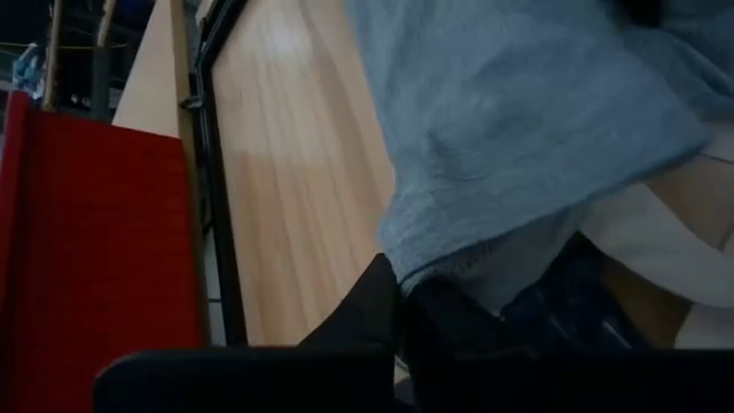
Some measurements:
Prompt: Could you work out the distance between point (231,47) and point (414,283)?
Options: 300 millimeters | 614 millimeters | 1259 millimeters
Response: 614 millimeters

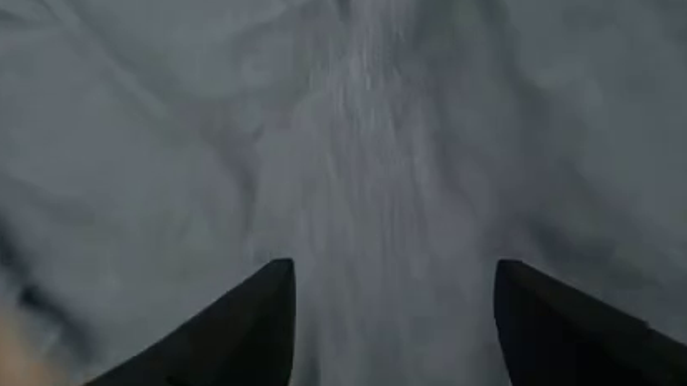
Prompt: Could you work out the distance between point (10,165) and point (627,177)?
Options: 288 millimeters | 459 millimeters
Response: 288 millimeters

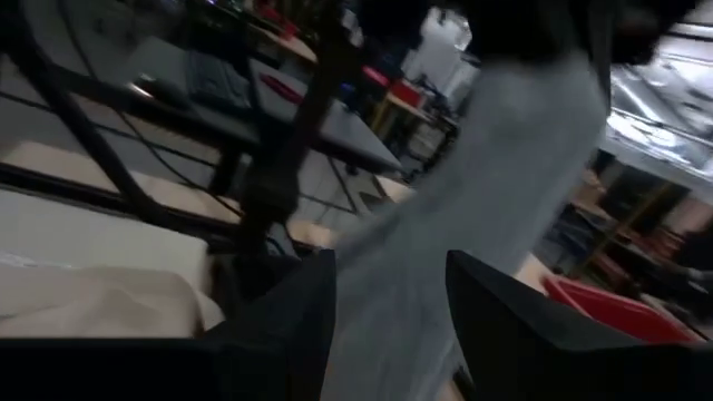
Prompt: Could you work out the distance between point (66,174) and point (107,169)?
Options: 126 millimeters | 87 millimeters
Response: 126 millimeters

